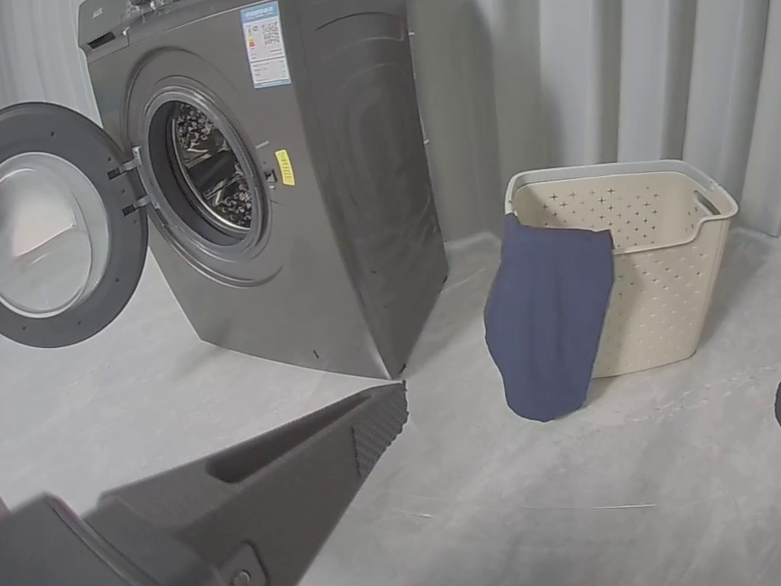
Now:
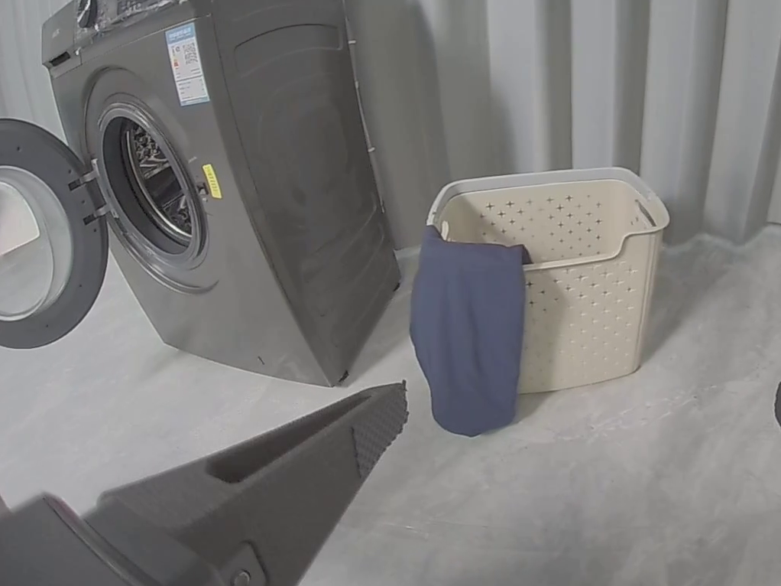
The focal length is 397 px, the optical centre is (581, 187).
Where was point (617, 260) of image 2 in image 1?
[691, 245]
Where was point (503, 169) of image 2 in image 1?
[558, 162]
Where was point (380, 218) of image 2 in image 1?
[432, 210]
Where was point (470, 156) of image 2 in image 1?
[521, 150]
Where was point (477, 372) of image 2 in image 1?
[558, 355]
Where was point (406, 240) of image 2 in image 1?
[453, 232]
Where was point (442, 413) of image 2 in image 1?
[518, 399]
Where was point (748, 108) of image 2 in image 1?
out of view
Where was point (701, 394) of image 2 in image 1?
[755, 375]
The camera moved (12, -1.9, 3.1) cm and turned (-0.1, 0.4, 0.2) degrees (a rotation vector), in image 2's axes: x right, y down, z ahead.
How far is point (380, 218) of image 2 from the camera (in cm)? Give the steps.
Same point in image 1: (432, 210)
Lens distortion: too large to triangulate
Estimated depth: about 90.8 cm
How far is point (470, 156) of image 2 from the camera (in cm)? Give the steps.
Same point in image 1: (521, 150)
Lens distortion: small
Corrected for the turn = (521, 150) rotated by (0.1, -0.4, -0.2) degrees = (518, 149)
Disparity in x = 518 - 470 = 48 px
Pixels from centre = 518 - 581 = -63 px
Depth = (focal length * move right - pixels from centre * move ahead) / disparity = (397 * 12 - (-63) * 3.1) / 48 = (4764 - (-195.3)) / 48 = 4959.3 / 48 = 103.3 cm
